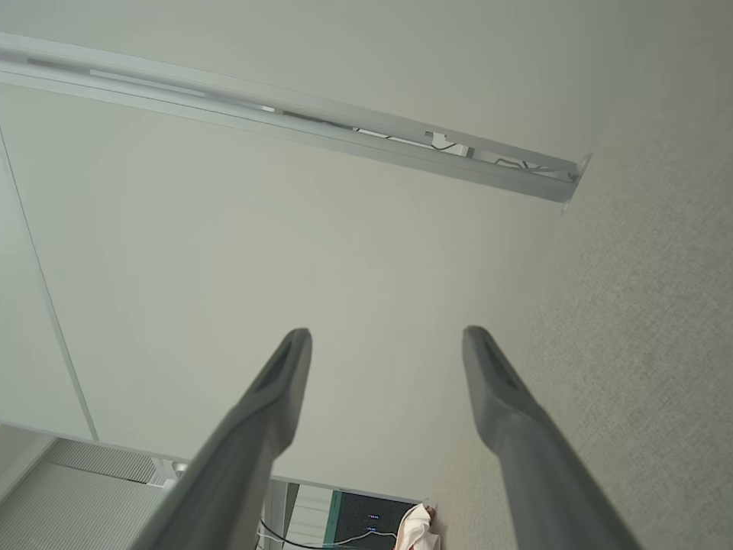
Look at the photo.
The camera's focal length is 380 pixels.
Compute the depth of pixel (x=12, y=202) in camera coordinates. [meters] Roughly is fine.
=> Around 0.72 m.
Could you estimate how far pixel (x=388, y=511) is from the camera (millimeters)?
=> I'd estimate 1986 mm.
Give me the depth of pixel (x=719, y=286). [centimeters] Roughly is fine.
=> It's about 17 cm away.
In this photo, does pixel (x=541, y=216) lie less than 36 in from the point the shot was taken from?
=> Yes.
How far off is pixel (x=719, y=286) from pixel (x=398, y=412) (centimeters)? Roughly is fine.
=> It's about 85 cm.
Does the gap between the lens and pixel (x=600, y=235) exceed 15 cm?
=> Yes.
